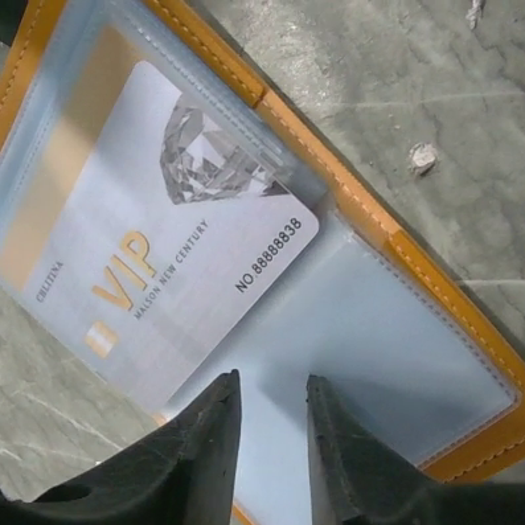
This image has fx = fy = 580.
<question>Does the pale credit card measure over 0.15 m across?</question>
<answer>no</answer>
<question>Moving the pale credit card toward the card holder @ (363, 318): is that a move to the left or to the right in this view?</question>
<answer>right</answer>
<question>For moving the pale credit card to the card holder @ (363, 318), state the direction in the image: up or down.</question>
<answer>down</answer>
